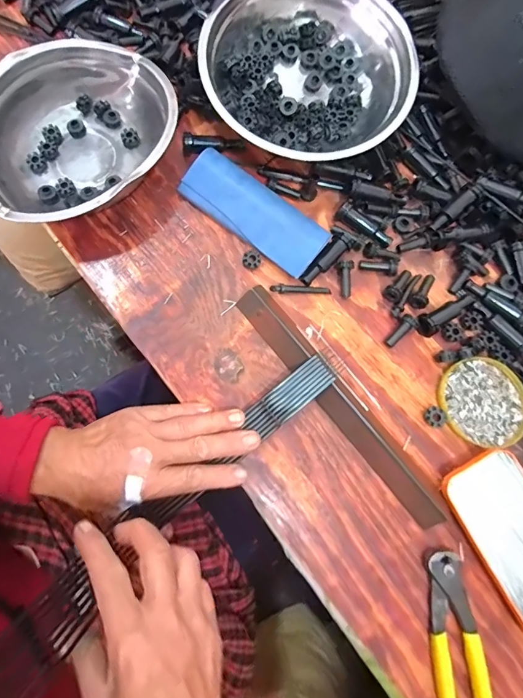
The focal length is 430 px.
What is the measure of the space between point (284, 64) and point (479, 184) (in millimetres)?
256

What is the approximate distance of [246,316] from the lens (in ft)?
1.419

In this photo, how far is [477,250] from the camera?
479 millimetres

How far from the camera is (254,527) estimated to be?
43.07 inches

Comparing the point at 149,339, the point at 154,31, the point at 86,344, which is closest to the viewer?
the point at 149,339

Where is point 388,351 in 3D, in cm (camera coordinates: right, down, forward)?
(12.6, -0.2, 45.5)

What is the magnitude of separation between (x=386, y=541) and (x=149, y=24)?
2.023 feet

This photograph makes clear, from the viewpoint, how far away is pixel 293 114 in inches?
17.43

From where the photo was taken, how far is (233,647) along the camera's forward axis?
1.758ft

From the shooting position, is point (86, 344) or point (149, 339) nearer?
point (149, 339)

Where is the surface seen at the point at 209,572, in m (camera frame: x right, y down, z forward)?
(-0.069, 0.270, 0.563)

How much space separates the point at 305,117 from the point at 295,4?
0.423 feet

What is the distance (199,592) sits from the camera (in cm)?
32.3

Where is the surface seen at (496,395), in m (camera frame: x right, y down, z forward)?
(0.229, 0.041, 0.462)

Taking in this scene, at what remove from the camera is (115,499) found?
0.370 meters

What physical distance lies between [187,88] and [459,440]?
452mm

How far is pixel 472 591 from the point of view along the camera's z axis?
430mm

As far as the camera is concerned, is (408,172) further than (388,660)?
Yes

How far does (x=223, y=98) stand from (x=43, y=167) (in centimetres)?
21.1

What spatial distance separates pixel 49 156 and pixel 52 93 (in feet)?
0.219

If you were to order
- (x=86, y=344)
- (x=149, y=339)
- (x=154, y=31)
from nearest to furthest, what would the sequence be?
1. (x=149, y=339)
2. (x=154, y=31)
3. (x=86, y=344)

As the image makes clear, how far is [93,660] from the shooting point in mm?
301
